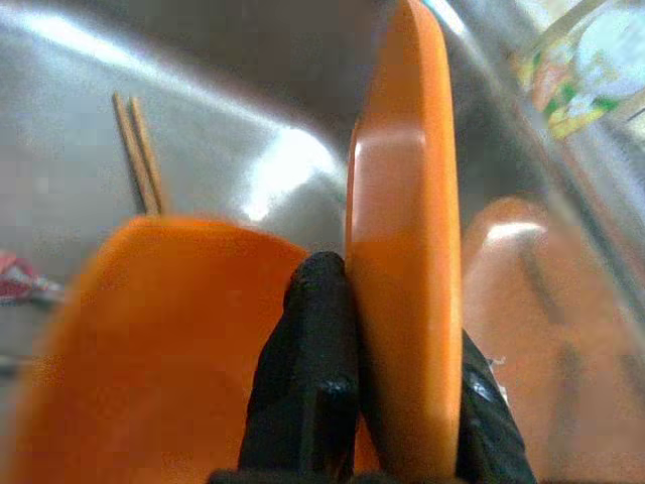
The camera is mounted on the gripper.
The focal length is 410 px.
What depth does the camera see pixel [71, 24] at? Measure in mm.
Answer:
224 mm.
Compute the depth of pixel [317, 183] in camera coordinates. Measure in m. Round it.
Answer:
0.34 m.
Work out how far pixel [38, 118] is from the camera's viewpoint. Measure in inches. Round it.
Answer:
8 in.
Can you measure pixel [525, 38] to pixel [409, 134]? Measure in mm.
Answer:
370 mm.
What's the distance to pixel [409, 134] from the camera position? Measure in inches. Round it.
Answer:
3 in.
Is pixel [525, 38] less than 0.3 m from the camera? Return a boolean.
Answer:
False
